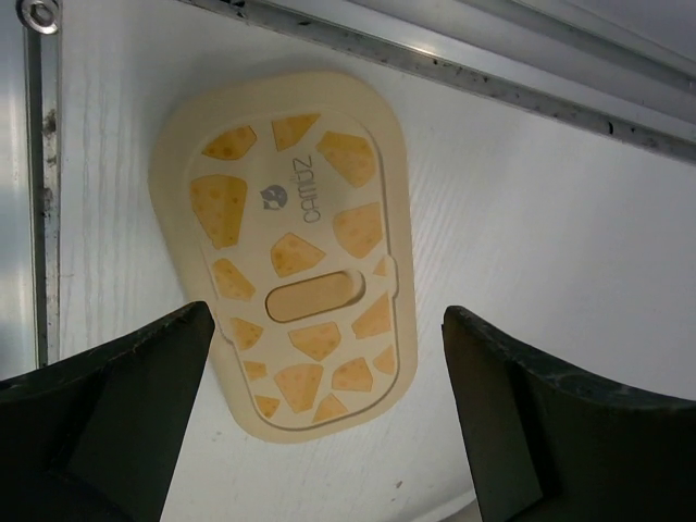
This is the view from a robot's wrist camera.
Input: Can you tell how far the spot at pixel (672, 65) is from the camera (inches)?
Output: about 10.5 in
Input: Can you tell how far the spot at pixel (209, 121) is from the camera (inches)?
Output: about 6.0 in
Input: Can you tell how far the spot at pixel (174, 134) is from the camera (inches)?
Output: about 6.0 in
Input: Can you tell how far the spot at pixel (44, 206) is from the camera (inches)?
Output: about 6.5 in
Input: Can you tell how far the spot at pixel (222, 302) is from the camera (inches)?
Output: about 7.3 in
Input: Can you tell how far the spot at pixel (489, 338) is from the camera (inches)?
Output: about 4.2 in
